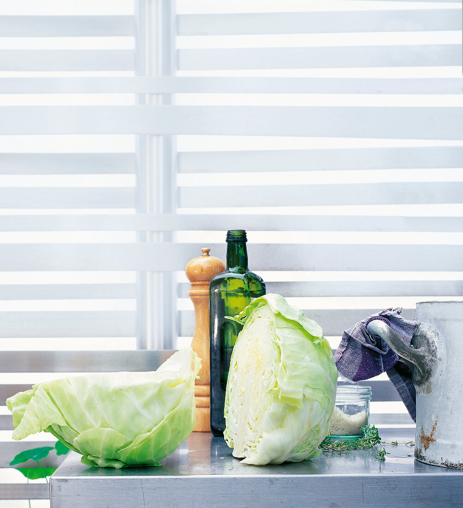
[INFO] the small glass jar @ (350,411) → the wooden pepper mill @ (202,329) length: 26.6 cm
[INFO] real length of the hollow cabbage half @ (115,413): 23.0 cm
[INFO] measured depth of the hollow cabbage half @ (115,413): 97.3 cm
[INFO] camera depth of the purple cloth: 109.2 cm
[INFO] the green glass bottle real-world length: 30.7 cm
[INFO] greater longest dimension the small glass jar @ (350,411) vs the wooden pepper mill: the wooden pepper mill
